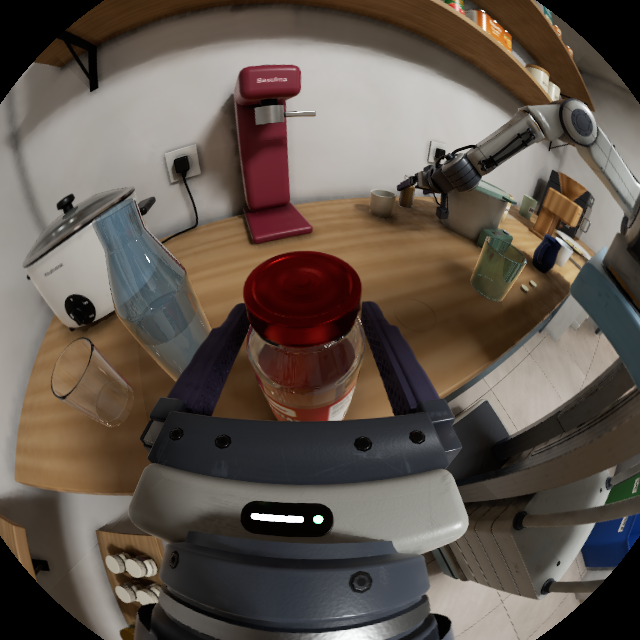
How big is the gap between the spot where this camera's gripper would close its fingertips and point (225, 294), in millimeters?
229

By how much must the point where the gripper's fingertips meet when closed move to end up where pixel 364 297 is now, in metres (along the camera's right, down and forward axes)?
(0.077, -0.028, 0.174)

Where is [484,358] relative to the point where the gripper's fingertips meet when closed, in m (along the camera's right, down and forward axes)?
(0.240, 0.059, 0.097)

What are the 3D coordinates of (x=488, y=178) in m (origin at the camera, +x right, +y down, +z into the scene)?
(0.813, -0.683, 0.766)

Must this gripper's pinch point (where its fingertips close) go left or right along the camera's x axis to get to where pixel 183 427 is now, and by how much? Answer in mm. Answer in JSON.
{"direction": "left", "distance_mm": 29}

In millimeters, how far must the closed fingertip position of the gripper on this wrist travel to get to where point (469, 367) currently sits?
235

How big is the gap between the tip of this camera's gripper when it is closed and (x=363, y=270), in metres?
0.249

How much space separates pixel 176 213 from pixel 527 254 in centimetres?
103.7

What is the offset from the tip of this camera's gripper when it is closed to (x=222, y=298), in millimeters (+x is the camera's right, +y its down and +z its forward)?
(-142, -28, 173)

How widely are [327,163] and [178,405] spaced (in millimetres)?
691

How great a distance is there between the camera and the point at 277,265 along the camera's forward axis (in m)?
0.123

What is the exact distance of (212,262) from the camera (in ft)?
1.345

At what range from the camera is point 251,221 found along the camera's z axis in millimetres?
486

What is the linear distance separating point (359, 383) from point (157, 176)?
64.6 centimetres

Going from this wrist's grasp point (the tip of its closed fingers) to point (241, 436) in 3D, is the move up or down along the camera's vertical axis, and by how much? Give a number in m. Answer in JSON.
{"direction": "down", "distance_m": 0.037}

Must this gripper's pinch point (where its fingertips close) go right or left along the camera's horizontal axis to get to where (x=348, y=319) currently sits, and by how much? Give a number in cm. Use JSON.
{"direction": "right", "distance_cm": 2.3}

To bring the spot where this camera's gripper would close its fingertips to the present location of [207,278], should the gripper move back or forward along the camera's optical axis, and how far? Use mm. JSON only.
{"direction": "forward", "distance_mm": 208}

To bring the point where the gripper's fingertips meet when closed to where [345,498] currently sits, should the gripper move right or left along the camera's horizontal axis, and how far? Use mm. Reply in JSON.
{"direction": "right", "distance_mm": 16}

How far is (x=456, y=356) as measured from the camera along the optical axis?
0.270 metres

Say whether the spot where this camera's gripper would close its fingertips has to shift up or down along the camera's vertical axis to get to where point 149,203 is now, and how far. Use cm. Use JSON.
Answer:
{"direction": "up", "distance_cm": 20.1}
